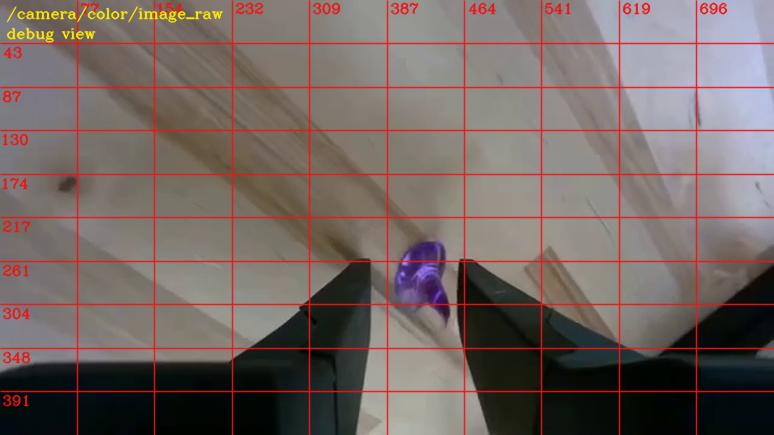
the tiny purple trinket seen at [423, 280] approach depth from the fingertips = 0.9cm
